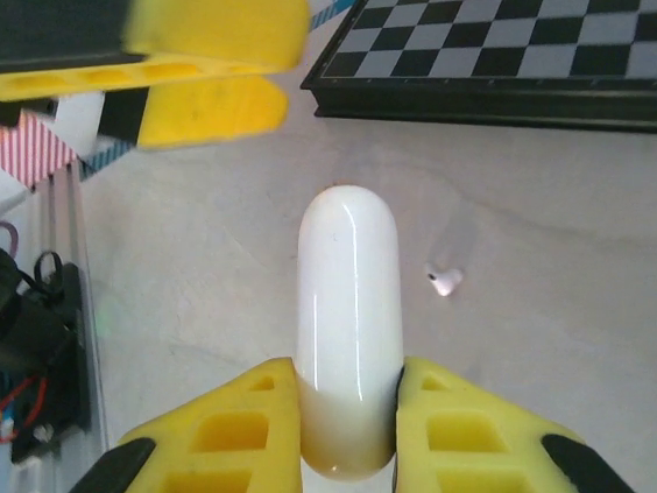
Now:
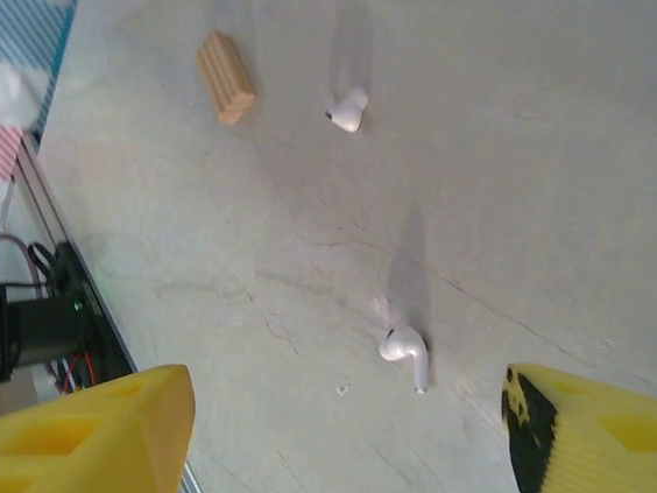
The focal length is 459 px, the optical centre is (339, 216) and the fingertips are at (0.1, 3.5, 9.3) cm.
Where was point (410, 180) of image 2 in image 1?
[479, 345]
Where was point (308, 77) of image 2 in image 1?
[413, 245]
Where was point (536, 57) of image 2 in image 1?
[590, 305]
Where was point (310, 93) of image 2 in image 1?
[412, 256]
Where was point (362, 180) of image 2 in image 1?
[438, 331]
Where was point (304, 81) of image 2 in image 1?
[409, 246]
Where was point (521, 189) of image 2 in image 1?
[563, 382]
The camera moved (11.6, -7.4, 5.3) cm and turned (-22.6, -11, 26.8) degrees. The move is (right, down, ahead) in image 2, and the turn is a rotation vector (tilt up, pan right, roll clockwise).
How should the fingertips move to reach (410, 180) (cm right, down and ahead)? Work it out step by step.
In image 1: (479, 345)
Lens distortion: small
Without the rotation = (479, 345) rotated by (22.6, 11, -26.8) degrees = (585, 64)
Disparity in x = 585 - 410 = 175 px
Pixels from centre = 585 - 339 = 246 px
Depth = (focal length * move right - pixels from centre * move ahead) / disparity = (459 * 11.6 - 246 * 5.3) / 175 = (5324.4 - 1303.8) / 175 = 4020.6 / 175 = 23.0 cm
Right of the camera = (x - centre x) * depth / focal length = (410 - 339) * 23.0 / 459 = 3.6 cm
Down from the camera = (y - centre y) * depth / focal length = (180 - 216) * 23.0 / 459 = -1.8 cm
Offset = (right, down, depth) - fingertips = (3.6, -1.8, 23.0) - (0.1, 3.5, 9.3) = (3.5, -5.3, 13.7) cm
Between the fingers? no
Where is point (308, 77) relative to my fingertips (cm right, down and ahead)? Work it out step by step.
In image 1: (413, 245)
Lens distortion: small
Without the rotation = (413, 245) rotated by (22.6, 11, -26.8) degrees = (475, -4)
Disparity in x = 475 - 308 = 167 px
Pixels from centre = 475 - 339 = 136 px
Depth = (focal length * move right - pixels from centre * move ahead) / disparity = (459 * 11.6 - 136 * 5.3) / 167 = (5324.4 - 720.8) / 167 = 4603.6 / 167 = 27.6 cm
Right of the camera = (x - centre x) * depth / focal length = (308 - 339) * 27.6 / 459 = -1.9 cm
Down from the camera = (y - centre y) * depth / focal length = (77 - 216) * 27.6 / 459 = -8.4 cm
Offset = (right, down, depth) - fingertips = (-1.9, -8.4, 27.6) - (0.1, 3.5, 9.3) = (-2.0, -11.9, 18.3) cm
Between the fingers? no
